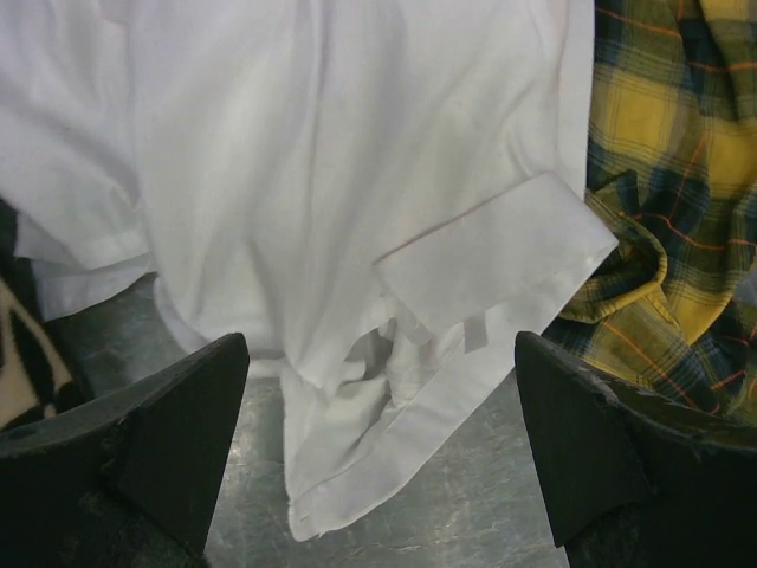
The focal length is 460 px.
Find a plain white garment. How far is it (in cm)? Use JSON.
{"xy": [358, 168], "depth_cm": 21.1}
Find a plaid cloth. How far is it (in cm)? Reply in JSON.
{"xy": [655, 320], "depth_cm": 29.9}
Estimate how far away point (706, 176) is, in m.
0.33
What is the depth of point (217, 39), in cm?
22.2
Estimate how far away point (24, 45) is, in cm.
28.3
